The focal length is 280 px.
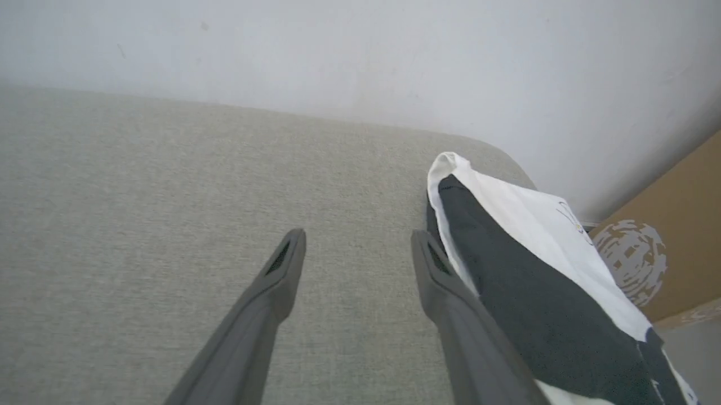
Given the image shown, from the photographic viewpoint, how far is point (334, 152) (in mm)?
287

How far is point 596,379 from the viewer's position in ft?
0.487

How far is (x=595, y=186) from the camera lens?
2.057 feet

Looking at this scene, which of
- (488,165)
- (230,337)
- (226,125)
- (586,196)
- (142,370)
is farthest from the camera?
(586,196)

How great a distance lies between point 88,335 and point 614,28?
640mm

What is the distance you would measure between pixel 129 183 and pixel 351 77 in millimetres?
323

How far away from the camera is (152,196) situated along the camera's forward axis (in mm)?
201

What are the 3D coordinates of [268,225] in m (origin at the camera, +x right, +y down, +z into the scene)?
(-0.064, 0.018, 0.204)

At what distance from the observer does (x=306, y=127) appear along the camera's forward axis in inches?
12.42

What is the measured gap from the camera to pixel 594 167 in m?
0.582

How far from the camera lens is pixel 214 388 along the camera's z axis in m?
0.055

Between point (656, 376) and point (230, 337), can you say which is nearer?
point (230, 337)

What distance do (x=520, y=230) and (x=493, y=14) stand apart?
31.2 centimetres

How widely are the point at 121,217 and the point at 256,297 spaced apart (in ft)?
0.552

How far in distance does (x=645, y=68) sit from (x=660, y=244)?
36.1 centimetres

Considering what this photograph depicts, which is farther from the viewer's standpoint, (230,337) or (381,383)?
(381,383)

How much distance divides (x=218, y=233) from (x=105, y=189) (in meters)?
0.092

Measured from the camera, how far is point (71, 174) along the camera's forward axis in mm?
200

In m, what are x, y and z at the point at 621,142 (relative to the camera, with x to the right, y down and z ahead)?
(0.527, -0.118, 0.533)

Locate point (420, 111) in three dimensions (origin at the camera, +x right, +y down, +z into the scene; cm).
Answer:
(10.8, -15.3, 47.0)

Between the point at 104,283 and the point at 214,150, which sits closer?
the point at 104,283

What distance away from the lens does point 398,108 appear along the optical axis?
0.465m

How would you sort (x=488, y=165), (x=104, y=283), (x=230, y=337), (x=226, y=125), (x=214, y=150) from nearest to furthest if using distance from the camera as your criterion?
(x=230, y=337) → (x=104, y=283) → (x=214, y=150) → (x=226, y=125) → (x=488, y=165)
